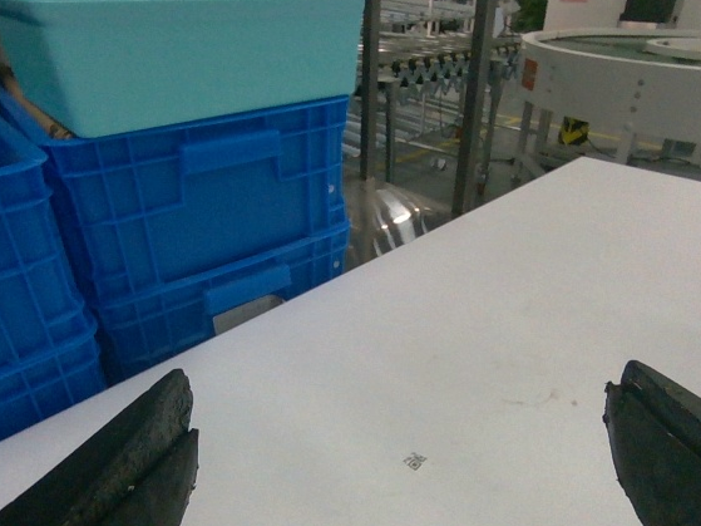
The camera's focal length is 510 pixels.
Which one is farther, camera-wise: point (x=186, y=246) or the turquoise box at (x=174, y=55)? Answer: Point (x=186, y=246)
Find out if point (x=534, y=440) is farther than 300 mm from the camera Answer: Yep
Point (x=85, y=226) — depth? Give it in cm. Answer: 45.4 cm
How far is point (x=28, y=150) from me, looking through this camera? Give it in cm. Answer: 40.2 cm
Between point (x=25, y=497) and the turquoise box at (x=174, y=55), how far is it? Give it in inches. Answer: 16.9 in
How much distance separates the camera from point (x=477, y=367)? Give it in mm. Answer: 482 mm
